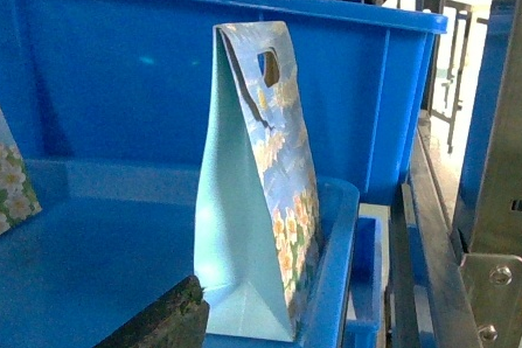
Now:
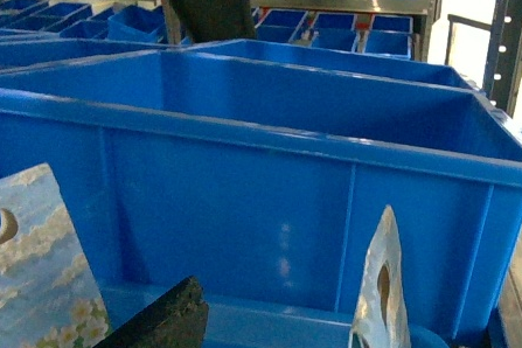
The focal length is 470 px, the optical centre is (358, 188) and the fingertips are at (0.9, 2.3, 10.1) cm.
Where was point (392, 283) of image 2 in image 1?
[284, 77]
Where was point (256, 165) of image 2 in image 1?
[172, 21]
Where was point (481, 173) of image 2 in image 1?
[377, 17]
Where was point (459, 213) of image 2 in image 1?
[363, 63]
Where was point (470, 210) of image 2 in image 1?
[372, 60]
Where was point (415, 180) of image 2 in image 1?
[321, 33]
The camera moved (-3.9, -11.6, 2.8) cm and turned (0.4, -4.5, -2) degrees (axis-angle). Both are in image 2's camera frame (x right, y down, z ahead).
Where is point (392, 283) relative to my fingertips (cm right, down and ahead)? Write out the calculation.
In image 1: (284, 77)
Lens distortion: small
Without the rotation = (284, 77) rotated by (-0.4, 4.5, 2) degrees = (325, 80)
Parallax in y = 80 - 283 = -203 px
Pixels from centre = 80 - 188 = -108 px
Depth = (focal length × move down - pixels from centre × move ahead) / parallax = (470 × (-11.6) - (-108) × 2.8) / (-203) = (-5452 - (-302.4)) / (-203) = -5149.6 / (-203) = 25.4 cm
Right of the camera = (x - centre x) × depth / focal length = (392 - 358) × 25.4 / 470 = 1.8 cm
Down from the camera = (y - centre y) × depth / focal length = (283 - 188) × 25.4 / 470 = 5.1 cm
Offset = (right, down, depth) - fingertips = (1.8, 5.1, 25.4) - (0.9, 2.3, 10.1) = (0.9, 2.8, 15.3) cm
Is that point where the fingertips would close? no
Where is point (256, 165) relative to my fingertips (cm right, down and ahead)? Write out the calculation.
In image 1: (172, 21)
Lens distortion: small
Without the rotation = (172, 21) rotated by (-0.4, 4.5, 2) degrees = (220, 24)
Parallax in y = 24 - 165 = -141 px
Pixels from centre = 24 - 188 = -164 px
Depth = (focal length × move down - pixels from centre × move ahead) / parallax = (470 × (-11.6) - (-164) × 2.8) / (-141) = (-5452 - (-459.2)) / (-141) = -4992.8 / (-141) = 35.4 cm
Right of the camera = (x - centre x) × depth / focal length = (256 - 358) × 35.4 / 470 = -7.7 cm
Down from the camera = (y - centre y) × depth / focal length = (165 - 188) × 35.4 / 470 = -1.7 cm
Offset = (right, down, depth) - fingertips = (-7.7, -1.7, 35.4) - (0.9, 2.3, 10.1) = (-8.6, -4.0, 25.3) cm
Is that point where the fingertips would close? no
